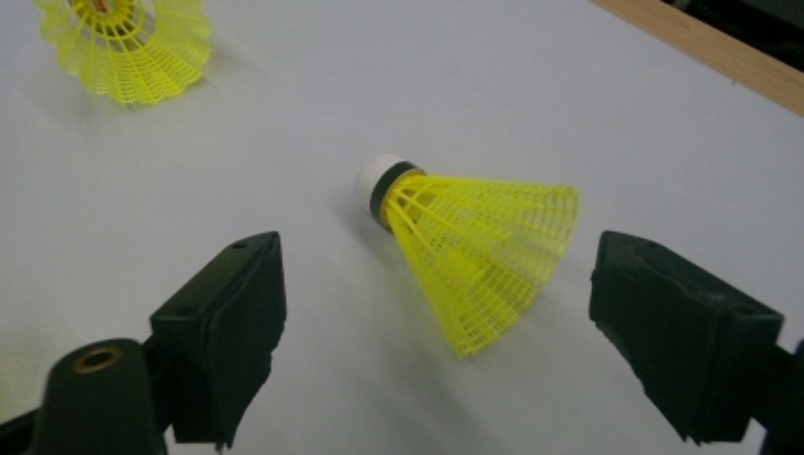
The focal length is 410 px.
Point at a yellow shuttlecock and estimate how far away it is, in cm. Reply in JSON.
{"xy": [480, 232], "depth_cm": 13.2}
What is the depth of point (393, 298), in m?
0.155
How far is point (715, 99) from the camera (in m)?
0.249
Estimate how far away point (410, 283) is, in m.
0.159
